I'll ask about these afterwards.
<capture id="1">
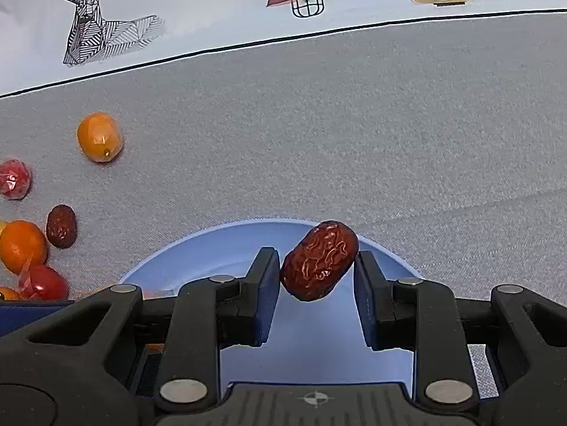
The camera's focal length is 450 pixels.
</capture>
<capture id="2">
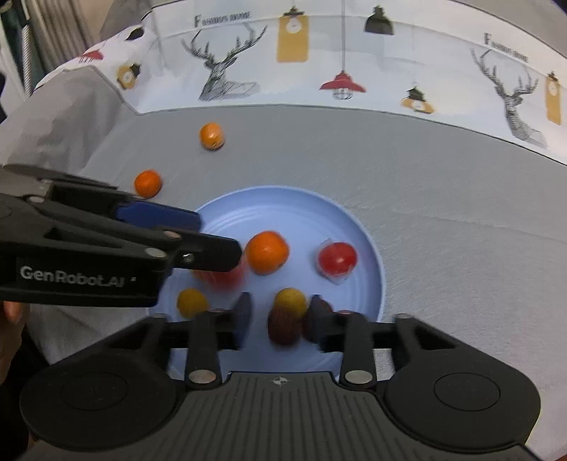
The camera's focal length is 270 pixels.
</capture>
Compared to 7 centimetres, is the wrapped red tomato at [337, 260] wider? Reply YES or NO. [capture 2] NO
